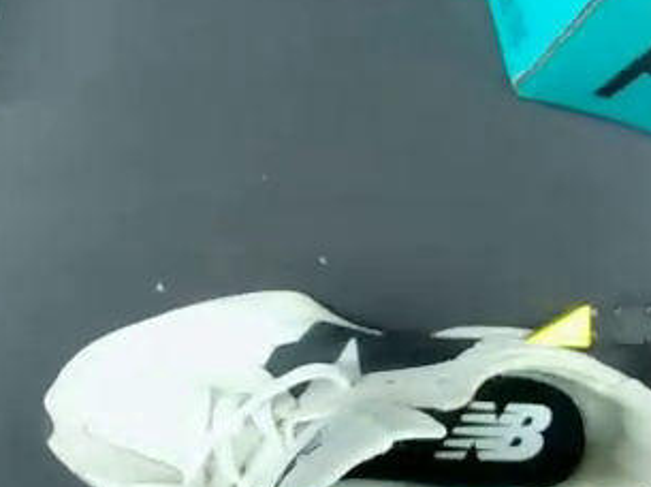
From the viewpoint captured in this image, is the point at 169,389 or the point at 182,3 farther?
the point at 182,3

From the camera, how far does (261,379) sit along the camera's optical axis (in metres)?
0.174

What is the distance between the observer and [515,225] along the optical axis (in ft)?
0.842

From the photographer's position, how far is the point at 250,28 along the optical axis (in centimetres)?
26.6

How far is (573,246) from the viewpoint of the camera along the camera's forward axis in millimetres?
258

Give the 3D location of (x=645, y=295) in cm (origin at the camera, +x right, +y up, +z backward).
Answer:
(22.6, -2.5, -25.8)

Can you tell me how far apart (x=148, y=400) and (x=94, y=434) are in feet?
0.106

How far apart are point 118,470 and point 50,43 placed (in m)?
0.284

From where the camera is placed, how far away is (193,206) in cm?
24.4

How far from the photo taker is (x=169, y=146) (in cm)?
24.9

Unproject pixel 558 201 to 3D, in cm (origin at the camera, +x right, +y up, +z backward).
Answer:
(14.9, 3.2, -26.2)

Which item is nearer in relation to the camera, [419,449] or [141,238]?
[419,449]

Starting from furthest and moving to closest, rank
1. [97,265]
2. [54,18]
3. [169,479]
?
[54,18] > [97,265] > [169,479]

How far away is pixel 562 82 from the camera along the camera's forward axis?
9.64 inches

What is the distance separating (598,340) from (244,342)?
0.175 m

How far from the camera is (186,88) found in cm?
25.5

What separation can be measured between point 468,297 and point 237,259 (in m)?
0.131
